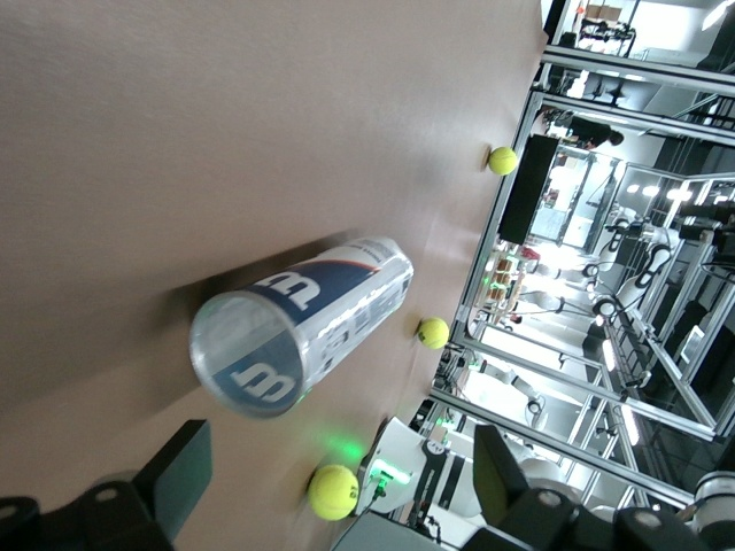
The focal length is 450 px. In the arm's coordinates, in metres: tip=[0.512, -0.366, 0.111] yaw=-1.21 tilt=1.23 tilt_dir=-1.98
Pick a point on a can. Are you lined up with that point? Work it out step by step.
Can: pixel (303, 334)
Where the gripper would land if lowered vertically: (114, 338)
Error right in the picture ≈ 0.059 m
Error up in the picture ≈ -0.033 m
Picture right, in the arm's axes = (cos(yaw), sin(yaw)) = (cos(-1.21), sin(-1.21)) = (0.353, -0.936)
Picture up, in the arm's axes = (-sin(yaw), cos(yaw)) = (0.936, 0.353)
Move = error right * picture right + error up * picture up = 0.059 * (0.353, -0.936) + (-0.033) * (0.936, 0.353) = (-0.010, -0.067) m
New position = tip + move = (0.512, -0.366) + (-0.010, -0.067) = (0.502, -0.433) m
Length of the move = sqrt((-0.010)^2 + (-0.067)^2) = 0.068 m
Lined up (within 0.02 m)? 0.068 >= 0.02, so no
